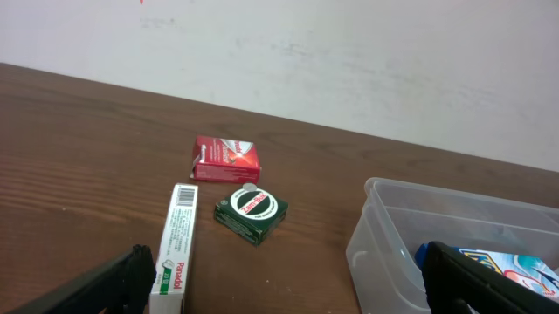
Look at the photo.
<question>Estimate, in the real 3D scene, the distance from the point at (x=214, y=184) to the point at (x=341, y=150).</question>
<answer>About 27.8 cm.</answer>
<question>Let me know the depth of the point at (x=214, y=184).</question>
<answer>I'd say 38.5 cm.</answer>
<question>distance from camera to the point at (x=482, y=88)?</question>
<answer>I'd estimate 61.1 cm.</answer>
<question>How far is the point at (x=68, y=217) from where the picture was taken?</question>
<answer>Roughly 28.6 cm from the viewpoint.</answer>
<question>Which is nearest the camera out of the point at (x=416, y=249) and the point at (x=341, y=150)?</question>
<answer>The closer one is the point at (x=416, y=249).</answer>
<question>Depth to the point at (x=442, y=92), please.</question>
<answer>It's roughly 61.0 cm from the lens.</answer>
<question>Could you estimate how far the point at (x=222, y=30) is from the camera?</question>
<answer>Roughly 52.4 cm from the viewpoint.</answer>
<question>how far the point at (x=442, y=92) from the point at (x=68, y=217)</question>
<answer>Best guess: 68.2 cm.</answer>
